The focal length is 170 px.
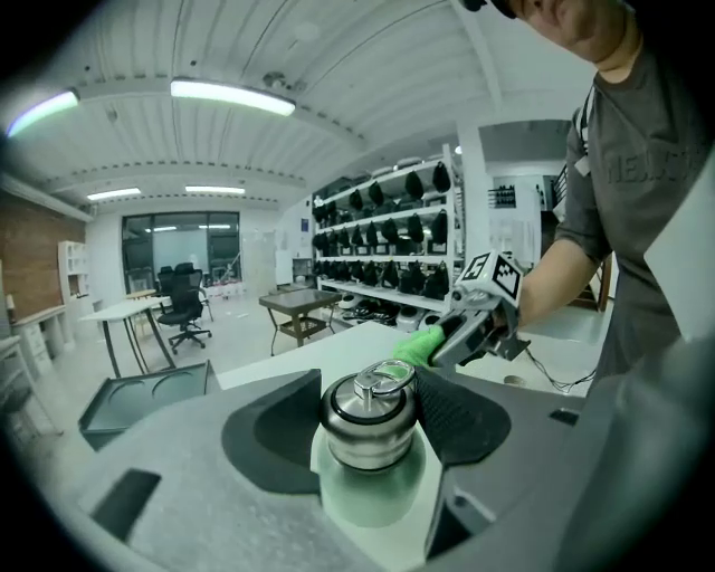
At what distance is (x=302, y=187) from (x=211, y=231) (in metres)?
2.783

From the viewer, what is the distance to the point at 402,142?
1923 millimetres

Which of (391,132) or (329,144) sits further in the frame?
(329,144)

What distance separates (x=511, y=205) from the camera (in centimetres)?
496.2

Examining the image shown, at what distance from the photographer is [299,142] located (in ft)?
7.047

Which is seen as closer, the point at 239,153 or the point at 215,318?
the point at 239,153

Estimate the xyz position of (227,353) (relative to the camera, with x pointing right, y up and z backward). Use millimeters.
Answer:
(-1607, -793, -1584)

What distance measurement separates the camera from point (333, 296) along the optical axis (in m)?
1.615

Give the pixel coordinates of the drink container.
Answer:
(368,430)

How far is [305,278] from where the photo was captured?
5513 millimetres

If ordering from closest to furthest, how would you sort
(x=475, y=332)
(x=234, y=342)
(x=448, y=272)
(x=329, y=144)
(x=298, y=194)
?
(x=475, y=332)
(x=448, y=272)
(x=234, y=342)
(x=329, y=144)
(x=298, y=194)

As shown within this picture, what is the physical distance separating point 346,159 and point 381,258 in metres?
2.114

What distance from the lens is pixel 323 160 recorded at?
9.144 feet

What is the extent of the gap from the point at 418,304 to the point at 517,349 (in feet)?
4.534

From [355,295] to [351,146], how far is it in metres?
2.277

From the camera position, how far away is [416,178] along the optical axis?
1.337m

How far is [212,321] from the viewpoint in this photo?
2423mm

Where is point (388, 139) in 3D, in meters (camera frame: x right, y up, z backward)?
(0.337, 2.104, -1.954)
